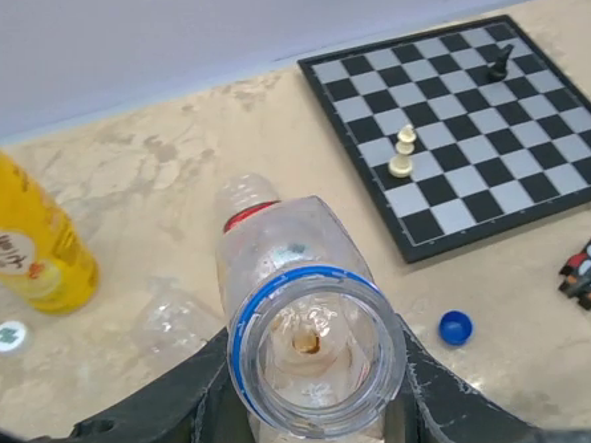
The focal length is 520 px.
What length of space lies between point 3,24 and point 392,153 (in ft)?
1.373

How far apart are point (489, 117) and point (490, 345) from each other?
0.278 meters

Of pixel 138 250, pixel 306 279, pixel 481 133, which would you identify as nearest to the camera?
pixel 306 279

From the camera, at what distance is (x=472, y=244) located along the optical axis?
519mm

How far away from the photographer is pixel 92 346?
477 mm

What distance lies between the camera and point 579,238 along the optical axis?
0.519 meters

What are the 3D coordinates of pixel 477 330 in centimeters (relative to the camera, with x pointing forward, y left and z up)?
(46.6, -16.9, -10.2)

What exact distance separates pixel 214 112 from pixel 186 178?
4.12 inches

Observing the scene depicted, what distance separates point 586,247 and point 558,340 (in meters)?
0.106

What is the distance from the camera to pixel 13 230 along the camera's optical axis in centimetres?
39.7

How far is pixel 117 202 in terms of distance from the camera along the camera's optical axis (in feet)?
1.866

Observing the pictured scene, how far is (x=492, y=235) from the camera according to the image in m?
0.514

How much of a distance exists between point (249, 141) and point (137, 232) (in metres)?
0.164

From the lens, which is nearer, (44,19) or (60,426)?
(60,426)

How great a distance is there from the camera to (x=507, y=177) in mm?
542

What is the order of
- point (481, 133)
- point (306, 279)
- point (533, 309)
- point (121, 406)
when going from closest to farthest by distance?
point (121, 406) → point (306, 279) → point (533, 309) → point (481, 133)

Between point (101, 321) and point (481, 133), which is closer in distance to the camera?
point (101, 321)

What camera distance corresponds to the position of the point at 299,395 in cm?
10.5

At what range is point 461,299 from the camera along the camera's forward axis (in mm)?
486

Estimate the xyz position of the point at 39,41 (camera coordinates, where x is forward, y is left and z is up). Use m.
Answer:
(0.581, 0.270, 0.190)

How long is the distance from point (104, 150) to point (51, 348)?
9.24 inches

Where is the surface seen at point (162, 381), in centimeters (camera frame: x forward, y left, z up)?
(9.4, 2.3, -2.9)

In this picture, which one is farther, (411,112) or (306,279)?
(411,112)
